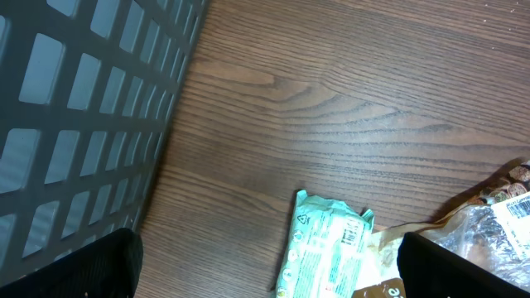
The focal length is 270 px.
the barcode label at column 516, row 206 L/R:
right
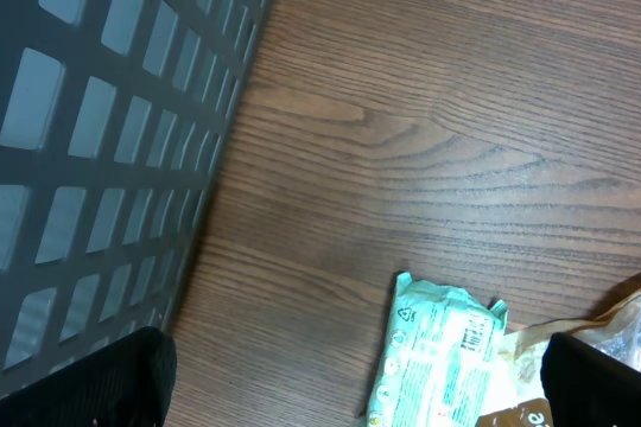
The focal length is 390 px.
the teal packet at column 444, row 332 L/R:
right
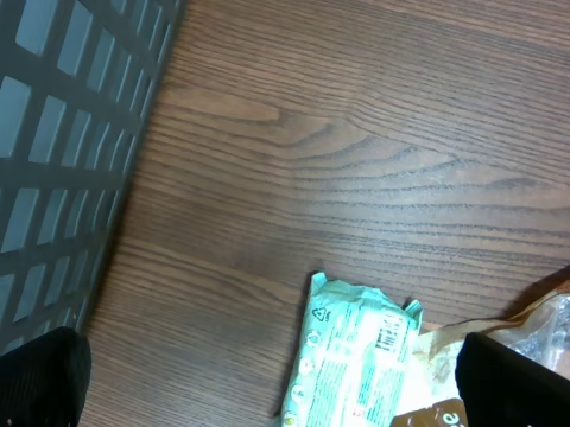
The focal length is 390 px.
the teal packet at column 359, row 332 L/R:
right
